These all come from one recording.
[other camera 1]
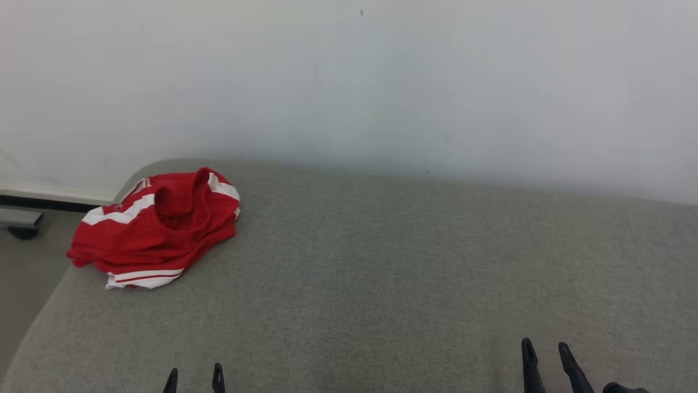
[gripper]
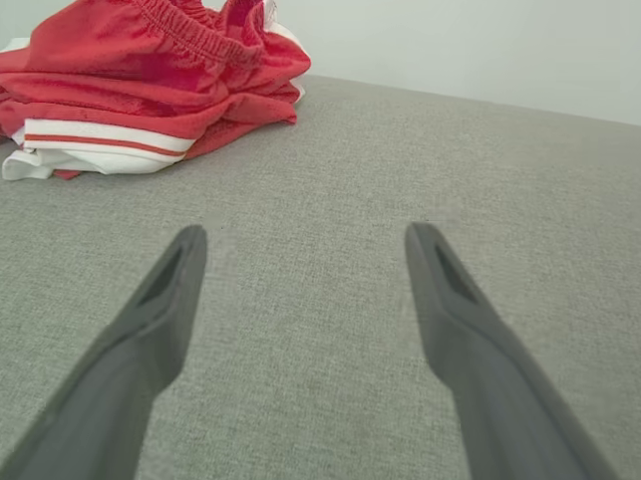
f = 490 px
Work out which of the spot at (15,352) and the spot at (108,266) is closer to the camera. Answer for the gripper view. the spot at (15,352)
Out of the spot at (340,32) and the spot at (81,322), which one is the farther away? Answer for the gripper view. the spot at (340,32)
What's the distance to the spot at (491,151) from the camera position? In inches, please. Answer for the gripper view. 14.4 inches
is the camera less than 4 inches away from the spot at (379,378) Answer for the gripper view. no
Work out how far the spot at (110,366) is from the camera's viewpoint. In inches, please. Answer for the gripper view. 2.8 inches
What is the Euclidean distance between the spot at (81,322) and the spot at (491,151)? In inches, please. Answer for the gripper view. 11.8 inches
